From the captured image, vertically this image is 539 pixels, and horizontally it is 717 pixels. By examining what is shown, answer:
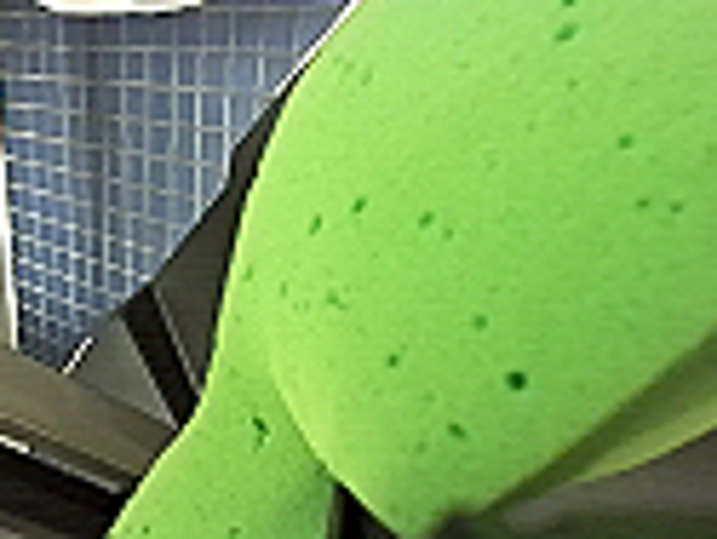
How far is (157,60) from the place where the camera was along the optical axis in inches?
28.16

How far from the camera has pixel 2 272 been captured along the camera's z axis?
0.996 m

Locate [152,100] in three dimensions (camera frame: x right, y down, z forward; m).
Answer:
(-0.315, -0.259, 0.735)

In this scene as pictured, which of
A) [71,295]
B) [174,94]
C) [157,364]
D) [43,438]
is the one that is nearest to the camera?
[43,438]

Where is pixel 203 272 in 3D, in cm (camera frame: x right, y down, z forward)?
(-14.3, 0.3, 45.1)

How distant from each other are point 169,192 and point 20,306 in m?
0.557

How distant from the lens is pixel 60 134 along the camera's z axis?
33.10 inches

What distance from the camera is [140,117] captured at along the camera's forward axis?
0.751 meters

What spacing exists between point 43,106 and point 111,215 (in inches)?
9.67

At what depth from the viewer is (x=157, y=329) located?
479 mm

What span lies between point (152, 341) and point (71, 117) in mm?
564

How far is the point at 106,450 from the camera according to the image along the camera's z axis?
0.238 m

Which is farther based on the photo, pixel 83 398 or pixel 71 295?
pixel 71 295

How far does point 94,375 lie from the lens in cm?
49.3

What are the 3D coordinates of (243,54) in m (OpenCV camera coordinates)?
(-0.153, -0.286, 0.654)

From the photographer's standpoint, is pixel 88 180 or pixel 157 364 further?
pixel 88 180

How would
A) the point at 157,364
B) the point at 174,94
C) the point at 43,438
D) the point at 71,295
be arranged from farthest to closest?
the point at 71,295, the point at 174,94, the point at 157,364, the point at 43,438

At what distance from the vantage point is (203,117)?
703mm

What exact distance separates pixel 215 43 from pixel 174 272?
36.7 cm

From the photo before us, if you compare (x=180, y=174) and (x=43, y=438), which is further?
(x=180, y=174)

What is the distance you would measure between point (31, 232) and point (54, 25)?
39.7 cm

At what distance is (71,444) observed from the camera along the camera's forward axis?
231 millimetres

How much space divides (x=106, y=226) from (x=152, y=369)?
0.488 m
